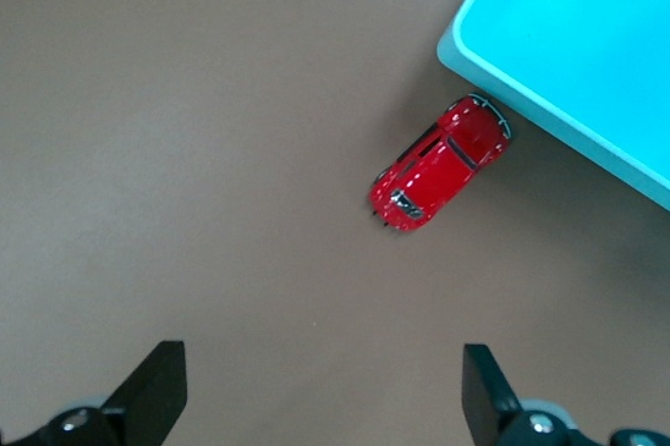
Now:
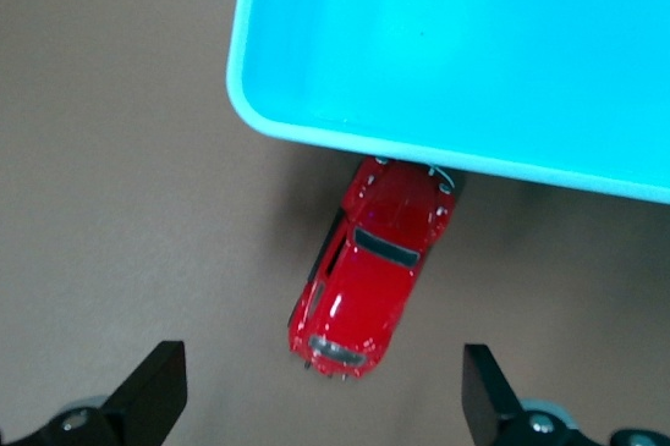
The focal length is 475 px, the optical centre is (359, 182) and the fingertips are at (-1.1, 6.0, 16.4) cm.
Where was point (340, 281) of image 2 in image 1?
[426, 162]
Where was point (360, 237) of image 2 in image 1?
[449, 141]
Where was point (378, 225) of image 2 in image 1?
[461, 139]
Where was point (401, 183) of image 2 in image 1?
[482, 121]
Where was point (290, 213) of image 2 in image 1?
[402, 114]
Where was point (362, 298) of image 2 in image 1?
[435, 178]
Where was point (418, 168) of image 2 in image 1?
[495, 116]
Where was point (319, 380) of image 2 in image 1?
[377, 226]
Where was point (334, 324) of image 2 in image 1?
[412, 187]
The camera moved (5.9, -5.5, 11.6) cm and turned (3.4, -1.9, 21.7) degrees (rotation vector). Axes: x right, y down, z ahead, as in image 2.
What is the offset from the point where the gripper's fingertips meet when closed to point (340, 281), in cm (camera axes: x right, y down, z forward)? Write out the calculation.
Same point in image 1: (426, 162)
Lens distortion: small
Corrected for the turn = (426, 162) rotated by (-3.4, 1.9, -21.7) degrees = (435, 163)
Parallax in y = 163 - 281 = -118 px
Pixels from centre = 163 - 182 = -19 px
Depth = (focal length · move down - pixels from centre · move ahead) / parallax = (475 · (-5.5) - (-19) · 11.6) / (-118) = (-2612.5 - (-220.4)) / (-118) = -2392.1 / (-118) = 20.3 cm
Right of the camera = (x - centre x) · depth / focal length = (340 - 359) · 20.3 / 475 = -0.8 cm
Down from the camera = (y - centre y) · depth / focal length = (281 - 182) · 20.3 / 475 = 4.2 cm
From the fingertips = (right, down, depth) - fingertips = (-0.8, 4.2, 20.3) - (-1.1, 6.0, 16.4) = (0.3, -1.8, 3.9) cm
If I closed now, would that point be between the fingertips? no
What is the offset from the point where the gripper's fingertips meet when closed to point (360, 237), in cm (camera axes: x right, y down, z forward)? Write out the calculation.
Same point in image 1: (449, 141)
Lens distortion: small
Corrected for the turn = (449, 141) rotated by (-3.4, 1.9, -21.7) degrees = (448, 135)
Parallax in y = 135 - 237 = -102 px
Pixels from centre = 135 - 182 = -47 px
Depth = (focal length · move down - pixels from centre · move ahead) / parallax = (475 · (-5.5) - (-47) · 11.6) / (-102) = (-2612.5 - (-545.2)) / (-102) = -2067.3 / (-102) = 20.3 cm
Right of the camera = (x - centre x) · depth / focal length = (360 - 359) · 20.3 / 475 = 0.0 cm
Down from the camera = (y - centre y) · depth / focal length = (237 - 182) · 20.3 / 475 = 2.4 cm
From the fingertips = (right, down, depth) - fingertips = (0.0, 2.4, 20.3) - (-1.1, 6.0, 16.4) = (1.1, -3.6, 3.9) cm
If I closed now, would that point be between the fingertips? no
